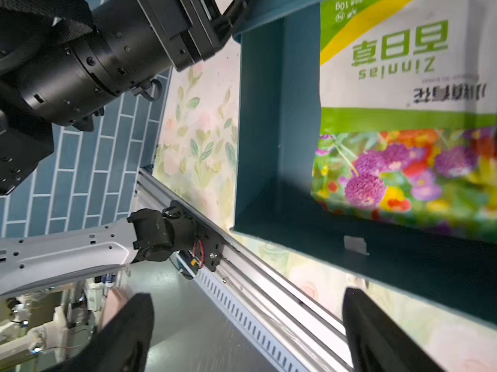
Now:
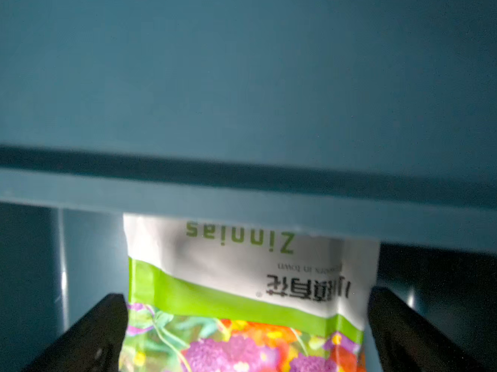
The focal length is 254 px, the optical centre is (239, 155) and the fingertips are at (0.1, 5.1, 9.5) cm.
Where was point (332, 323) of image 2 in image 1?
[470, 120]
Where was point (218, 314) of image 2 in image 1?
[378, 128]
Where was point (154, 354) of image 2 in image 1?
[334, 165]
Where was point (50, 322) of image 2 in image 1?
[274, 162]
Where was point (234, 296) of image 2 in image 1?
[390, 110]
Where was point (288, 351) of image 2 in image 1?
[432, 148]
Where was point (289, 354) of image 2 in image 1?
[433, 151]
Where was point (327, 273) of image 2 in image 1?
[462, 77]
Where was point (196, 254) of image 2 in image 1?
[365, 88]
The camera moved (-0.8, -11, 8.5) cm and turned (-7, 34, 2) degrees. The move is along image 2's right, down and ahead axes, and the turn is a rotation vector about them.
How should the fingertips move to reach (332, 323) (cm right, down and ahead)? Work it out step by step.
Match in image 1: (470, 120)
Lens distortion: small
Corrected for the turn = (470, 120) rotated by (7, -34, -2) degrees = (277, 96)
Disparity in y = 96 - 323 = -227 px
Pixels from centre = 96 - 155 = -59 px
Depth = (focal length * move down - pixels from centre * move ahead) / disparity = (254 * (-11) - (-59) * 8.5) / (-227) = (-2794 - (-501.5)) / (-227) = -2292.5 / (-227) = 10.1 cm
Right of the camera ~ 3.7 cm
Down from the camera ~ 6.2 cm
From the fingertips = (right, down, depth) - fingertips = (3.7, 6.2, 10.1) - (0.1, 5.1, 9.5) = (3.6, 1.1, 0.6) cm
Between the fingers? maybe
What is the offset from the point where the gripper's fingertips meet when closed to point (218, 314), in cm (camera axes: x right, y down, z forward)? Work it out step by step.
Match in image 1: (378, 128)
Lens distortion: small
Corrected for the turn = (378, 128) rotated by (7, -34, -2) degrees = (215, 99)
Disparity in y = 99 - 314 = -215 px
Pixels from centre = 99 - 155 = -56 px
Depth = (focal length * move down - pixels from centre * move ahead) / disparity = (254 * (-11) - (-56) * 8.5) / (-215) = (-2794 - (-476)) / (-215) = -2318 / (-215) = 10.8 cm
Right of the camera ~ -0.9 cm
Down from the camera ~ 6.4 cm
From the fingertips = (right, down, depth) - fingertips = (-0.9, 6.4, 10.8) - (0.1, 5.1, 9.5) = (-1.0, 1.3, 1.3) cm
Between the fingers? maybe
